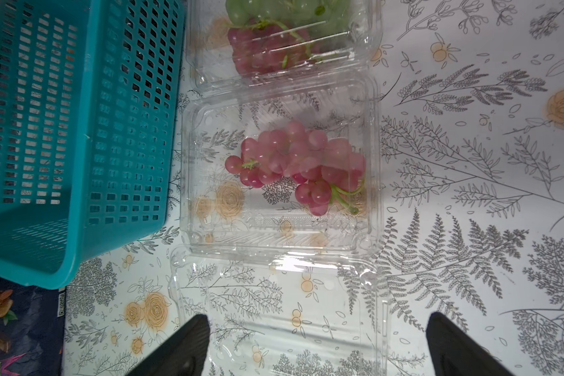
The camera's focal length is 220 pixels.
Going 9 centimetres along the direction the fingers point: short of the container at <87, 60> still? Yep.
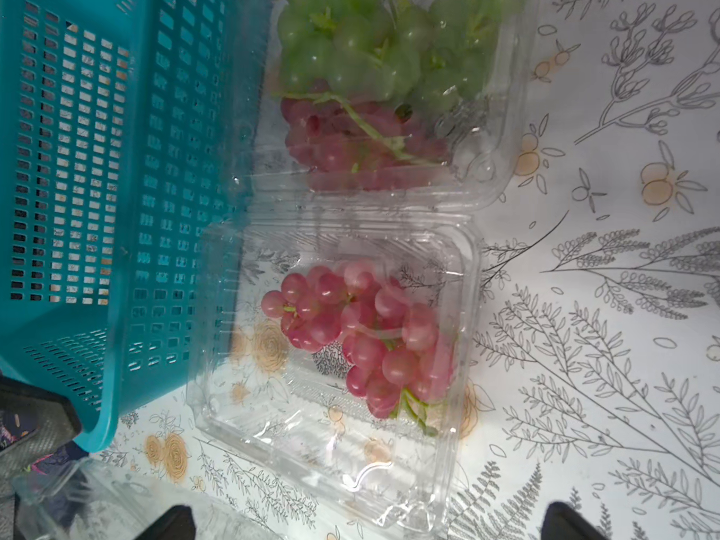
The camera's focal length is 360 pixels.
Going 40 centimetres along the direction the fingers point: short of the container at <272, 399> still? Nope.
